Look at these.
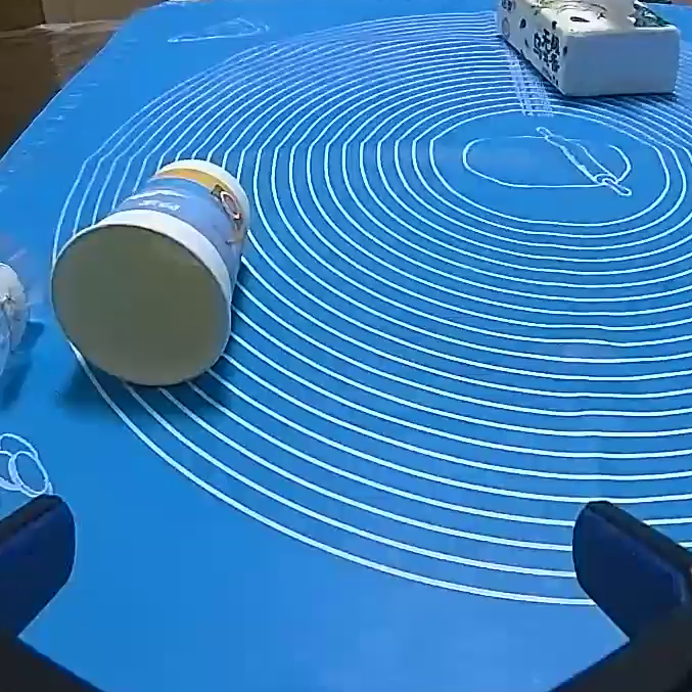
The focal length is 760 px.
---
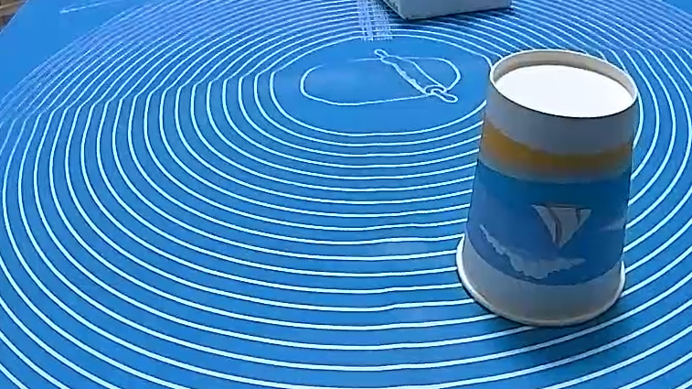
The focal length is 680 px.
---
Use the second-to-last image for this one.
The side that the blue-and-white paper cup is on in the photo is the left.
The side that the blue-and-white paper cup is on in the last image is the right.
